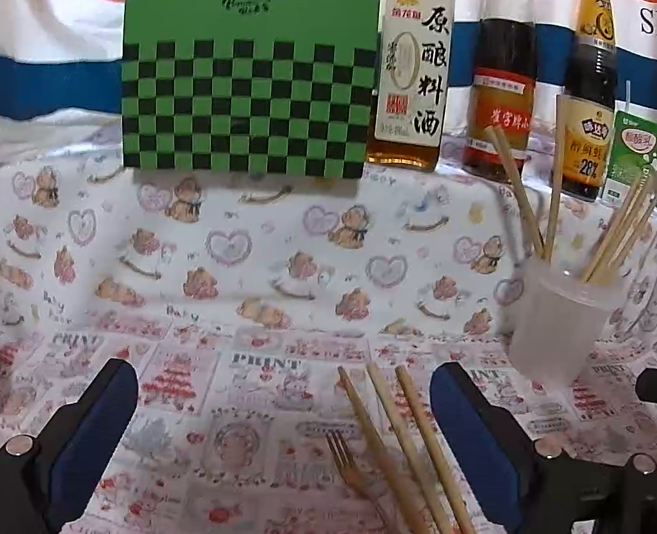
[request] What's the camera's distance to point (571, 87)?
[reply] 31.2 cm
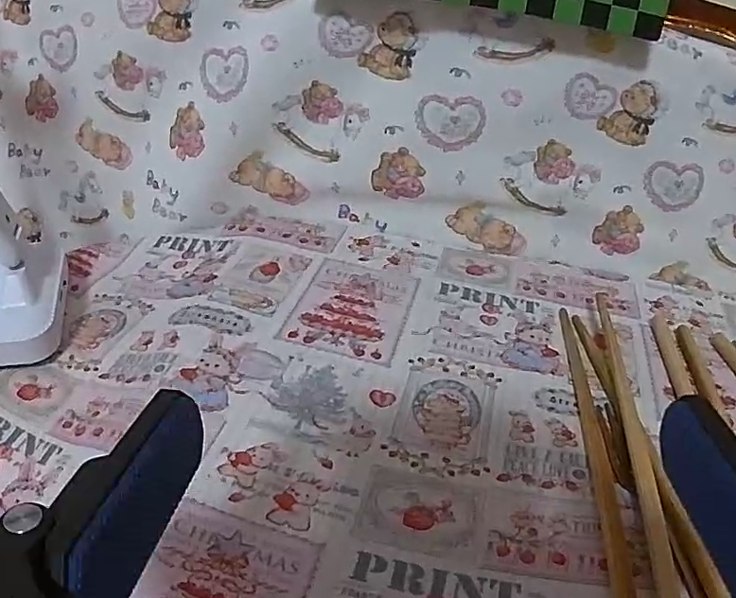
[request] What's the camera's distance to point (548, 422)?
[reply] 22.9 cm
